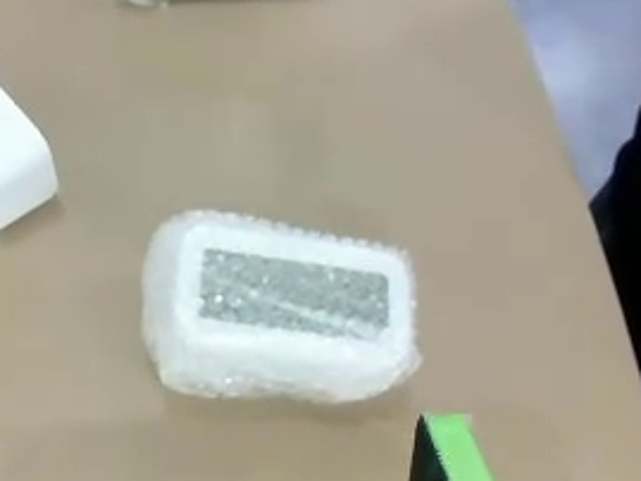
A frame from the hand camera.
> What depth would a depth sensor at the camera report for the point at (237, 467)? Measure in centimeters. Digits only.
48.2
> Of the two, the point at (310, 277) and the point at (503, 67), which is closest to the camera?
point at (310, 277)
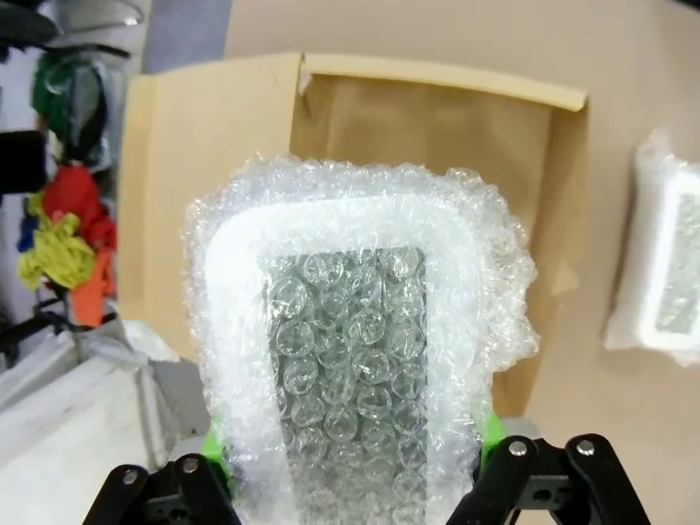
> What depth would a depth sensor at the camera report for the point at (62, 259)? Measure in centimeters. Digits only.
120.0
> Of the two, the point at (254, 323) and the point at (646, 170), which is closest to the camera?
point at (254, 323)
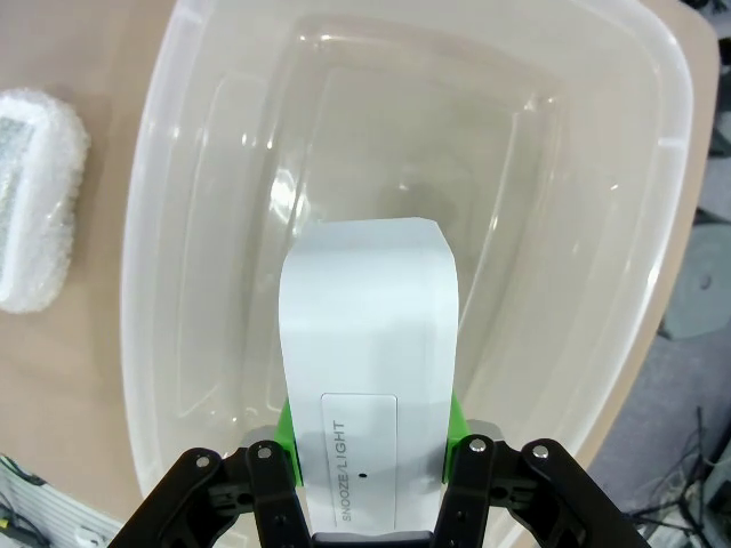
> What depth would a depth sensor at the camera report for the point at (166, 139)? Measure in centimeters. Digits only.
14.3
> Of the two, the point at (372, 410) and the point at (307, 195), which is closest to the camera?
point at (372, 410)
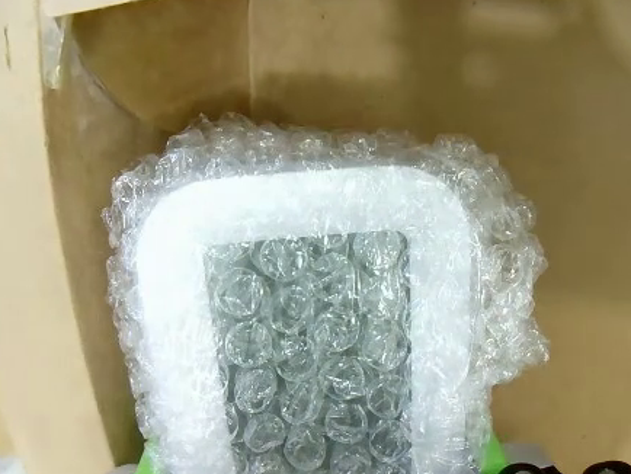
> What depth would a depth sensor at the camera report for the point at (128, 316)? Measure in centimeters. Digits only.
10.0
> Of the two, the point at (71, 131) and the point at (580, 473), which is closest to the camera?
point at (71, 131)
